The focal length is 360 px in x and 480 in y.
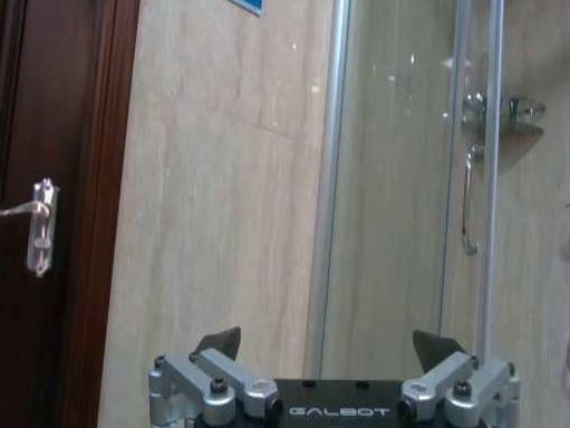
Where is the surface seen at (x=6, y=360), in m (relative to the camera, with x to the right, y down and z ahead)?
(-0.555, 0.219, 0.758)

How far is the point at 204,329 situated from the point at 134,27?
20.12 inches

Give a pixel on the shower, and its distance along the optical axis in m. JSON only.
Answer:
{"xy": [416, 146], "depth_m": 0.799}

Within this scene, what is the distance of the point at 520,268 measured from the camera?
4.385 feet

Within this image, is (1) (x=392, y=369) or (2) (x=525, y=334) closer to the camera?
(1) (x=392, y=369)

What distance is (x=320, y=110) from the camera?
1.034 m

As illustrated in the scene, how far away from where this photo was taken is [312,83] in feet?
3.349

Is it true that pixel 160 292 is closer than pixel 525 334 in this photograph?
Yes

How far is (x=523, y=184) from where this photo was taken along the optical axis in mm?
1368

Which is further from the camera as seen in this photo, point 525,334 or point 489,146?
point 525,334

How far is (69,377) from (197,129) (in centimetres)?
45.6

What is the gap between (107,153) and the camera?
0.742 metres

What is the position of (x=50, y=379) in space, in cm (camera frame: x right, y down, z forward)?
(-49.0, 26.0, 78.9)

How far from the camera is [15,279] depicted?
76.4 cm

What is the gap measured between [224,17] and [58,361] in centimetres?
66.5

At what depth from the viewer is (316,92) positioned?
1.028 m

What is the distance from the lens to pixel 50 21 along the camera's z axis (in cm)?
79.2

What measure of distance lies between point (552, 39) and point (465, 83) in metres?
0.949
